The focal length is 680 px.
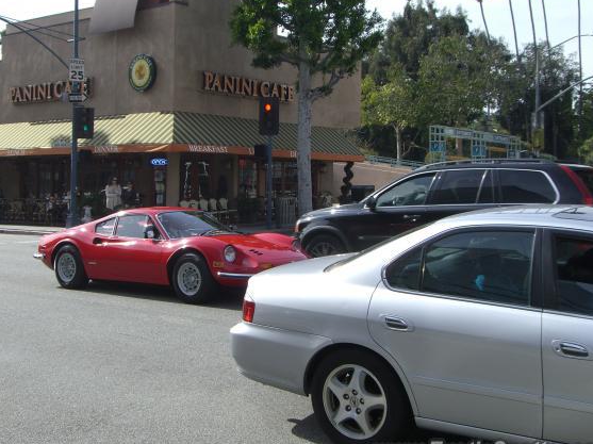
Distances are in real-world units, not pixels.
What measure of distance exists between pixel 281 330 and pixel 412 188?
5634mm

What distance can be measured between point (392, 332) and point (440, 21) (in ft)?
193

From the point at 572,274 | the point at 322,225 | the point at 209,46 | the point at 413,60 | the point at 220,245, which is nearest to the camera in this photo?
the point at 572,274

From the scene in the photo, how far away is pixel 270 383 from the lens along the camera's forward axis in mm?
4476

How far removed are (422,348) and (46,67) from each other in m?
26.5

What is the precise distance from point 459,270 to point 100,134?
872 inches

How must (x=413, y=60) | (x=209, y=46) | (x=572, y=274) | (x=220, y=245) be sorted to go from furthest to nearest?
(x=413, y=60)
(x=209, y=46)
(x=220, y=245)
(x=572, y=274)

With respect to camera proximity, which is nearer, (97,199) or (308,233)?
(308,233)

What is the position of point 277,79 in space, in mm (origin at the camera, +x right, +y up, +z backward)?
(-753, 5604, -26897)

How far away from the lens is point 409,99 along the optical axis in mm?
48053

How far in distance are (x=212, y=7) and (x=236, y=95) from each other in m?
3.18

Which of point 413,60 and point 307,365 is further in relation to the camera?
point 413,60

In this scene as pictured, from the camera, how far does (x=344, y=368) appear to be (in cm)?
420

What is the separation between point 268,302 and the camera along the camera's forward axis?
4.53 m

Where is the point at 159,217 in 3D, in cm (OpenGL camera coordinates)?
(-197, 6, -980)

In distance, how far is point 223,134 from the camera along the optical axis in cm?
2371

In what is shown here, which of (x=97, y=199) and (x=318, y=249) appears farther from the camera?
(x=97, y=199)

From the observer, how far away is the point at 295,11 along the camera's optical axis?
20.7m

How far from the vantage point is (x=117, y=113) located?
24.9 metres

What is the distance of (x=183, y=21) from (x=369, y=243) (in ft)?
52.4

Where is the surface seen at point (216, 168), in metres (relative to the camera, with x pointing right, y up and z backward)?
(-3.02, 2.01, -25.82)

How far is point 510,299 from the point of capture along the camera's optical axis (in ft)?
12.5

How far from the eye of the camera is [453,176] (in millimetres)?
9277
